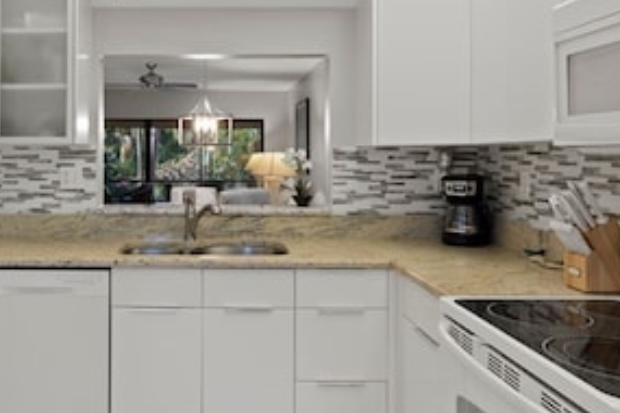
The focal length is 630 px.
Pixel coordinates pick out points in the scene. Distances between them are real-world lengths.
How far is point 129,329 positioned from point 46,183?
38.5 inches

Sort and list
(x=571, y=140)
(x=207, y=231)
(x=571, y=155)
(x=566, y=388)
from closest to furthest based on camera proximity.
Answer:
(x=566, y=388) < (x=571, y=140) < (x=571, y=155) < (x=207, y=231)

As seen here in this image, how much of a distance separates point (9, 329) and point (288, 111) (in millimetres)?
1716

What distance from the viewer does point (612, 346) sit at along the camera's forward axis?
156cm

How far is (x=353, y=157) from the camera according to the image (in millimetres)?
3183

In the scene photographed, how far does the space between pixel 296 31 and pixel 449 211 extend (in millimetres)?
1130

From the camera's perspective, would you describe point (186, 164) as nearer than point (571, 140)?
No

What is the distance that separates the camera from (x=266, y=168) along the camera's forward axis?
3.27 m

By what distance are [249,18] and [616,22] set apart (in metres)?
1.88

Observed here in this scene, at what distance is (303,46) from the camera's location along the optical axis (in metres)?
3.13

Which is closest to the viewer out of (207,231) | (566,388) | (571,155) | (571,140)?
(566,388)

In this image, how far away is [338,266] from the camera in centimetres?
251

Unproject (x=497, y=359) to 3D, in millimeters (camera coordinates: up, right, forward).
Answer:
(-344, 414, 1574)

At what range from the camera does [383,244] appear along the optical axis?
308cm

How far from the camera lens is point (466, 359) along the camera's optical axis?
169cm

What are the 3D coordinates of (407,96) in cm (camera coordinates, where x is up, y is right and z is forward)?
(47, 39, 271)

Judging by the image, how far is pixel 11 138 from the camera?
8.59 ft

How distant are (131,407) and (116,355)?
0.21 metres

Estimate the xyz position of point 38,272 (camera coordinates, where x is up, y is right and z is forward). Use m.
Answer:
(-0.26, -1.07, 2.37)

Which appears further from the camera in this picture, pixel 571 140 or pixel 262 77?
pixel 262 77

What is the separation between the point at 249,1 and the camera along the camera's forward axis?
3.01 meters

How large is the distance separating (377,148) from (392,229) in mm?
400
